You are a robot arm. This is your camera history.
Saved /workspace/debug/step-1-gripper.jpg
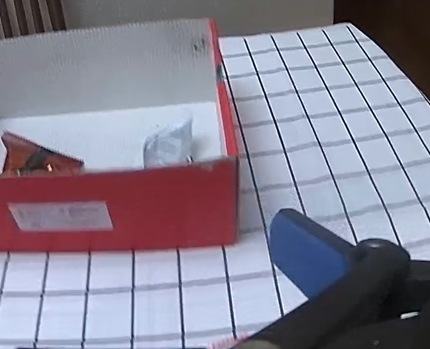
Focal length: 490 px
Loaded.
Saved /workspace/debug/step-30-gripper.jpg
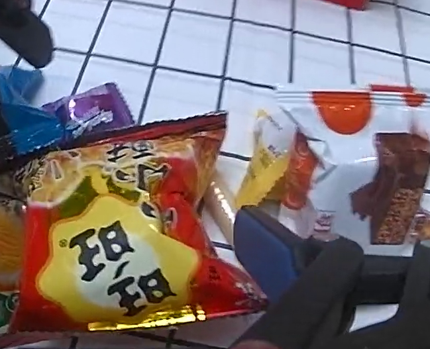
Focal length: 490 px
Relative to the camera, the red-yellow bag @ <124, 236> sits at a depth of 0.15 m.
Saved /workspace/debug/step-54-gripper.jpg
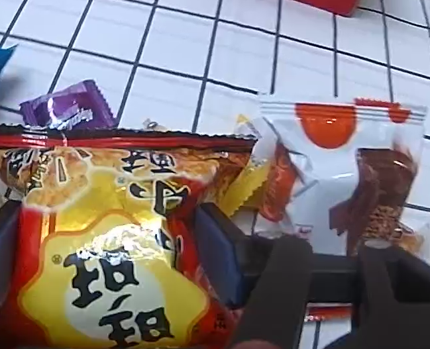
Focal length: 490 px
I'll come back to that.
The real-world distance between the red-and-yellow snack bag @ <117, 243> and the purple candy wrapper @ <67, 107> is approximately 0.13 m.
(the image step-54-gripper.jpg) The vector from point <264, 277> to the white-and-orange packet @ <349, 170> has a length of 0.10 m.
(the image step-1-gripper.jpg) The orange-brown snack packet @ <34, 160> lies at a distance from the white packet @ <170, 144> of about 0.13 m.
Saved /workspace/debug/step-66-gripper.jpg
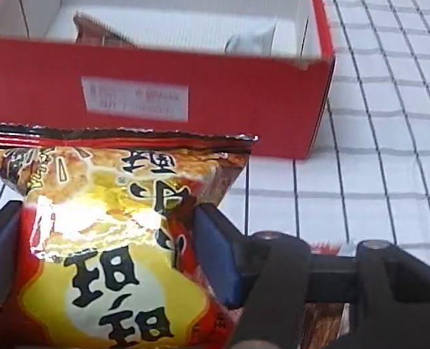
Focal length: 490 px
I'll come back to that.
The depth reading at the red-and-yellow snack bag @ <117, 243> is 0.12 m.
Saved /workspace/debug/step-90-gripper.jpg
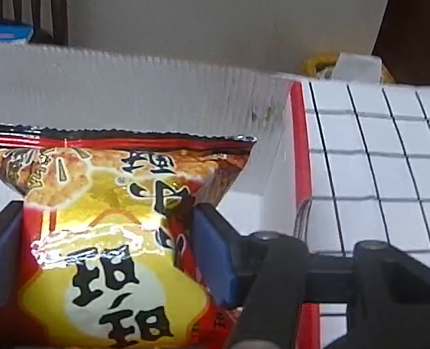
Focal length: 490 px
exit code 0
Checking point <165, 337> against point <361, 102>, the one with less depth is point <165, 337>.
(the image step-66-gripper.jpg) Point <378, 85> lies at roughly 0.46 m from the camera.
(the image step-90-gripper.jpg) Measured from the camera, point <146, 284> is 0.12 m away.
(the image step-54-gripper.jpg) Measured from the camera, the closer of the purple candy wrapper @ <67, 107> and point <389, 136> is point <389, 136>.
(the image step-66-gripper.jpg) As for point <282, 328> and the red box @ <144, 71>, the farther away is the red box @ <144, 71>.
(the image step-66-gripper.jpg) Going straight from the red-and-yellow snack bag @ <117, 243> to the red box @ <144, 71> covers 0.23 m.
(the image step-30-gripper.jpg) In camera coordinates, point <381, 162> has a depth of 0.18 m.
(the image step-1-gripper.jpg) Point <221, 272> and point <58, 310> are 0.13 m apart.
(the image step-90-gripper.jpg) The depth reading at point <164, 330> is 0.12 m.
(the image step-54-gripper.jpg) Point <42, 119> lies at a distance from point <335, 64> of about 0.17 m.
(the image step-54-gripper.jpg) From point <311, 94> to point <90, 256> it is 0.19 m.
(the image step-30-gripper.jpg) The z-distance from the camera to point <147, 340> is 0.19 m.
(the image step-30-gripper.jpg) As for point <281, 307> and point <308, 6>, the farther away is point <308, 6>.
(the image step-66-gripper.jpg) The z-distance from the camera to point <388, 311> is 0.07 m.
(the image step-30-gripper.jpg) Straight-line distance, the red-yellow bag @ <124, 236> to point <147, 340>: 0.06 m.
